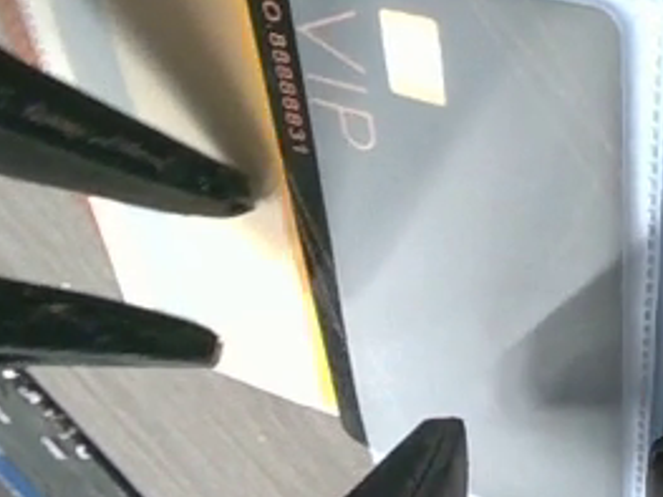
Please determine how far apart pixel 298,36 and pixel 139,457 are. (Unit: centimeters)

18.2 cm.

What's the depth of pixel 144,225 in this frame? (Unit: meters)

0.199 m.

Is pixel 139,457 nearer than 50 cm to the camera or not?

Yes.

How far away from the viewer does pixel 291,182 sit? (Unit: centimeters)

16.2 cm.

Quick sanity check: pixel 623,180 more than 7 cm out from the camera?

Yes.

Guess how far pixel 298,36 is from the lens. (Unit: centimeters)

14.5 cm.

